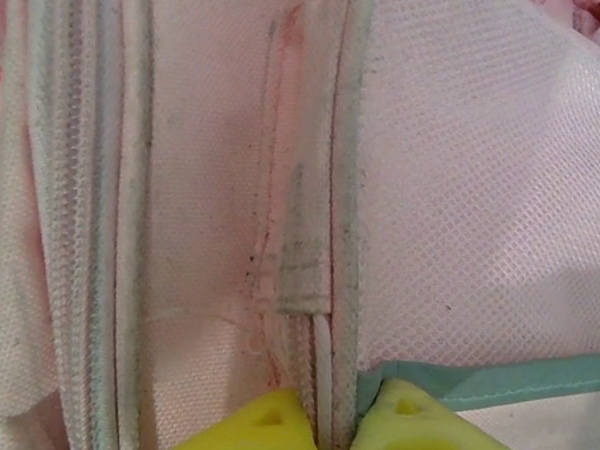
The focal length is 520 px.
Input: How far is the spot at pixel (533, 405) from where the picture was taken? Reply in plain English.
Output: It's 5.0 inches away.
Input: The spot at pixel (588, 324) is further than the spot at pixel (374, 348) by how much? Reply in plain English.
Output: 2.0 inches, approximately.
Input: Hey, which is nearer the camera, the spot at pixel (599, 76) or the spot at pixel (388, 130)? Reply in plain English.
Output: The spot at pixel (388, 130), it seems.
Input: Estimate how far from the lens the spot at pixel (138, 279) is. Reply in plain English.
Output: The spot at pixel (138, 279) sits about 3.6 inches away.
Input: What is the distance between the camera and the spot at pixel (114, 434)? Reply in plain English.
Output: 3.6 inches or so.
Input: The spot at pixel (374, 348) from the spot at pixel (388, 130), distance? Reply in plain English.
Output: The distance is about 1.6 inches.
